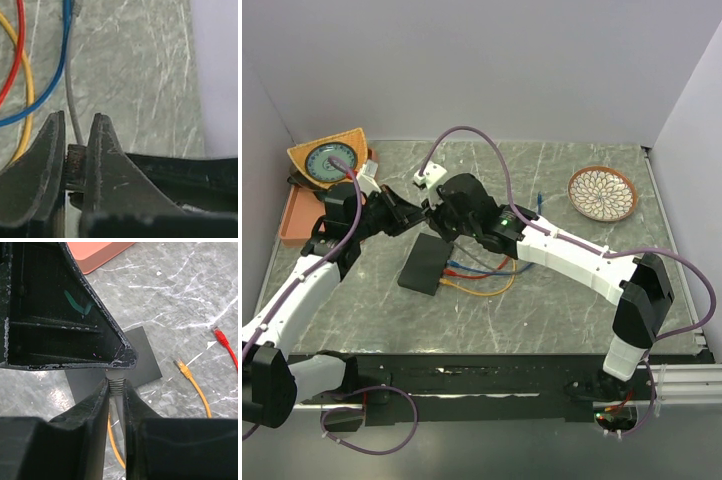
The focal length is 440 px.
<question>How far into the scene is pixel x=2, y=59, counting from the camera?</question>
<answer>41.5 centimeters or so.</answer>
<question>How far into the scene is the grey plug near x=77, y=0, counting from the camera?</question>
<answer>51.0 centimeters or so.</answer>
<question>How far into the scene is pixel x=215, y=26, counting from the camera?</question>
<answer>82.7 centimeters or so.</answer>
